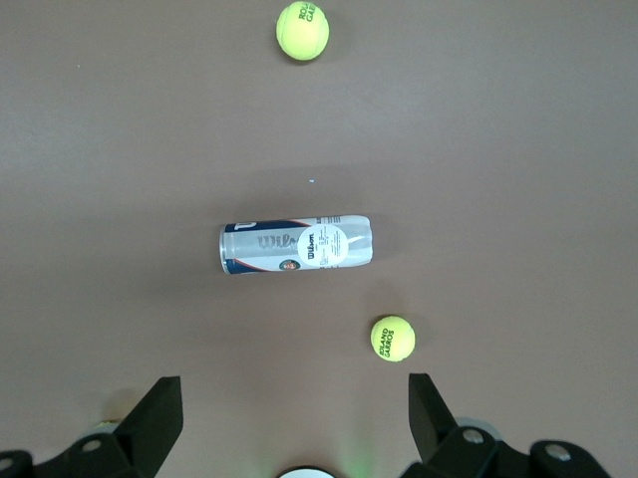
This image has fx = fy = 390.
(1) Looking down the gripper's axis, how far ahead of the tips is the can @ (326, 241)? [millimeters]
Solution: 371 millimeters
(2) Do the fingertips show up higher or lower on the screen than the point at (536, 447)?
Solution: Higher
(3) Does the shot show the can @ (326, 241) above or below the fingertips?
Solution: Above
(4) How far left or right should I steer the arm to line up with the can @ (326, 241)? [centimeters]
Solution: Right by 2.1 centimeters
